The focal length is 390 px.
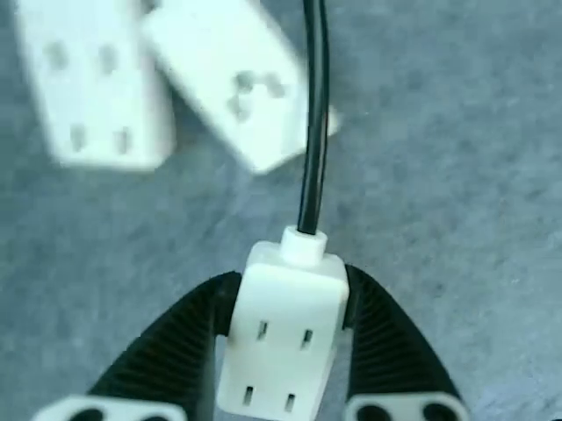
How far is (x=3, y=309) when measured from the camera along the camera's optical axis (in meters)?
0.163

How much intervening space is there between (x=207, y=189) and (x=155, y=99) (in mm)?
38

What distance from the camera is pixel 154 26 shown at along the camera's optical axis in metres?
0.103

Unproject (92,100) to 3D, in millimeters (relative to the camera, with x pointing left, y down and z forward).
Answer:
(55, -31, 110)

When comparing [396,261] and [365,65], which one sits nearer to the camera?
[365,65]

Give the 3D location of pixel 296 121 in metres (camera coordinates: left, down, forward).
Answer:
(-0.001, -0.026, 0.113)

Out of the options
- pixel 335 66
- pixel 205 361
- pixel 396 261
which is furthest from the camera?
pixel 396 261

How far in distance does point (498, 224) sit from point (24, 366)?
21.2 centimetres

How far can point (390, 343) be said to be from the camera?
94 mm

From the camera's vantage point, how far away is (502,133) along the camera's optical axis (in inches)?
5.32

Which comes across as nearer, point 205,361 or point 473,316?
point 205,361

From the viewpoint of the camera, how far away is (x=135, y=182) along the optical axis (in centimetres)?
13.9

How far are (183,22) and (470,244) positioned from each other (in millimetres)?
128

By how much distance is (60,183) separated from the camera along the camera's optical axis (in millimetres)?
138

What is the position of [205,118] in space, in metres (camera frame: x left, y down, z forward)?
(0.028, -0.031, 0.130)

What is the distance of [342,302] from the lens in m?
0.111

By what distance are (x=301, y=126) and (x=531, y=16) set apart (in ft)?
0.252

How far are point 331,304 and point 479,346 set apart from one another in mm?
111

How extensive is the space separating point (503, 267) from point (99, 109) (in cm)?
15.8

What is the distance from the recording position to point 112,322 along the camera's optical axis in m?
0.169

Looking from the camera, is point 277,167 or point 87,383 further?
point 87,383

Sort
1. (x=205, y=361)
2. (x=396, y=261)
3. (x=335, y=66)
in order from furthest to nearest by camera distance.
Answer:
1. (x=396, y=261)
2. (x=335, y=66)
3. (x=205, y=361)

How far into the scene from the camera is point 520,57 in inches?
4.86
